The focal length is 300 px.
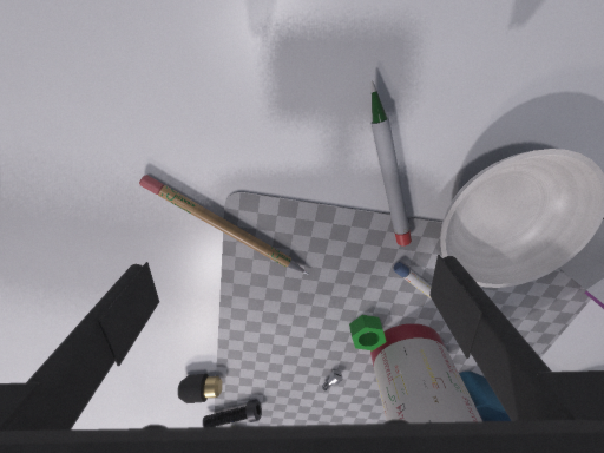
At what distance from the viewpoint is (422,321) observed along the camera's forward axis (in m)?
0.256

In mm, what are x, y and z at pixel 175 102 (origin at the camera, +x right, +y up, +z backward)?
(-71, 69, -170)

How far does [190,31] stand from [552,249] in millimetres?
252

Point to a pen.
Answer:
(217, 222)

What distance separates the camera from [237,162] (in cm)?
18.7

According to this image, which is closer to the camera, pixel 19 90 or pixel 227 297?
pixel 19 90

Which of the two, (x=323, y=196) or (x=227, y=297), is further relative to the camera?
(x=227, y=297)

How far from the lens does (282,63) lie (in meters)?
0.161

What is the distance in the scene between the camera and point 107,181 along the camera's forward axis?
0.192 m

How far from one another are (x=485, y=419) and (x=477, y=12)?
0.375m

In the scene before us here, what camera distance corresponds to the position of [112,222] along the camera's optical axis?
207mm

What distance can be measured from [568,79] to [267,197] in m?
0.181

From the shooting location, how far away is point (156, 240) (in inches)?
8.45

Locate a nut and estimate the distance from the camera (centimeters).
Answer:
(367,339), 25.7 centimeters

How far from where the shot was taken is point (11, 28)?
0.498 ft

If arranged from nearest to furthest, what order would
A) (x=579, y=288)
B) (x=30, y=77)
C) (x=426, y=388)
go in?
(x=30, y=77) < (x=426, y=388) < (x=579, y=288)

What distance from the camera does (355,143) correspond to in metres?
0.182

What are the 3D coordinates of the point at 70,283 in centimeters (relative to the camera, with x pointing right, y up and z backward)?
(-17.8, -4.4, -23.3)

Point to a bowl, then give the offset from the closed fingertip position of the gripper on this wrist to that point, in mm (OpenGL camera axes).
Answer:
[524,216], offset (151, 26, -89)

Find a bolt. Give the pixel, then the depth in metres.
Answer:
(235, 414), 0.302 metres

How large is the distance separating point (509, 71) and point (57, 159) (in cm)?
26.4

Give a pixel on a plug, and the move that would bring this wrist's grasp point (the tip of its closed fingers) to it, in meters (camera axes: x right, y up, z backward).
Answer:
(199, 388), offset (-0.087, -0.123, -0.155)
